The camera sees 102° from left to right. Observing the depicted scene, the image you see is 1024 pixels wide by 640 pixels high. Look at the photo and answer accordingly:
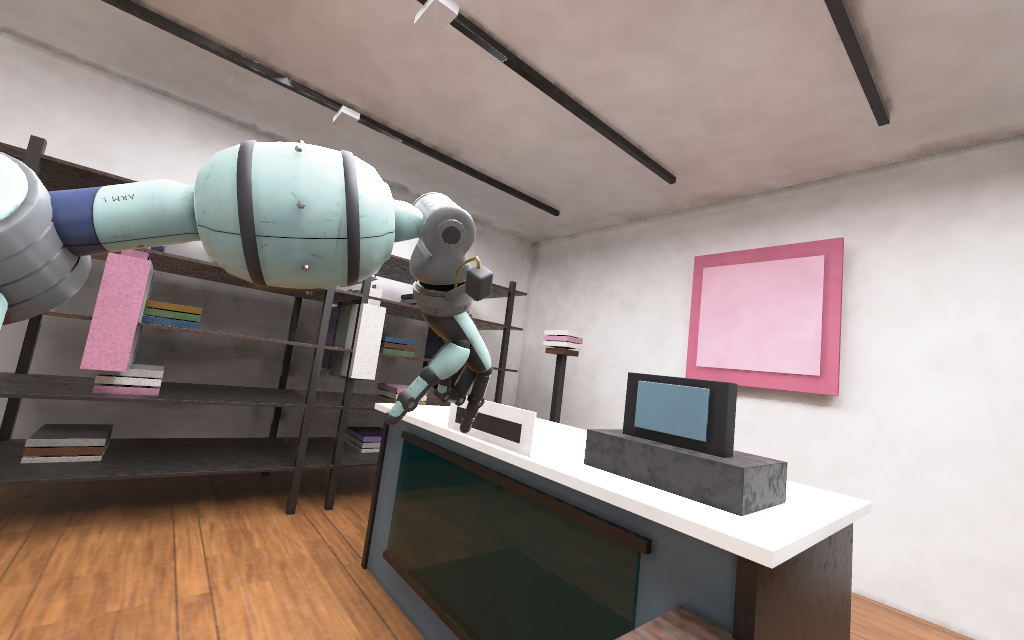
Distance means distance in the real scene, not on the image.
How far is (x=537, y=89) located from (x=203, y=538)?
3955 mm

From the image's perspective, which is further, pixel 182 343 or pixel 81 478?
pixel 182 343

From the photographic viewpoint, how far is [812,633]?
1312mm

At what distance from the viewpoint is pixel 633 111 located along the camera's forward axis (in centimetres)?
326.8

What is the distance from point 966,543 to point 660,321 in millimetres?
2898

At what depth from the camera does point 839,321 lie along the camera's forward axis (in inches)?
136.67

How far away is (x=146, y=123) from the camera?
12.501 feet

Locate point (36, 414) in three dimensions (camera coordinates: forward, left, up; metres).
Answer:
(3.364, 3.854, -0.766)

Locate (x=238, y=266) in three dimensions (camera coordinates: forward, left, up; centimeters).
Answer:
(31.7, 20.9, 4.1)

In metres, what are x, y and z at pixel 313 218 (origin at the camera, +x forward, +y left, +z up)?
(0.309, 0.148, 0.076)

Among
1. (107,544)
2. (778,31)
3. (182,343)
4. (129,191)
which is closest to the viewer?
(129,191)

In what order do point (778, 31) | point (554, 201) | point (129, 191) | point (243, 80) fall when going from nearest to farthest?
point (129, 191), point (778, 31), point (243, 80), point (554, 201)

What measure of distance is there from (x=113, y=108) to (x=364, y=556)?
4.375 metres

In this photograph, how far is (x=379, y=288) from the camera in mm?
5205

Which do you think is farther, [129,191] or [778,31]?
[778,31]

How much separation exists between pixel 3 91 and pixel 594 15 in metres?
4.566

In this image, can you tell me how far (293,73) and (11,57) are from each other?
2224 mm

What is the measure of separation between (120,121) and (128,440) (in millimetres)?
2807

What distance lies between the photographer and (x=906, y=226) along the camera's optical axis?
3.373 m

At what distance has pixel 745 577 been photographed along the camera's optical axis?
3.456 ft

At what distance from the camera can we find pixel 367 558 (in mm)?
2669

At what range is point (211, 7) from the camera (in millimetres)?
2760

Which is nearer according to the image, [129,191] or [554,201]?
[129,191]
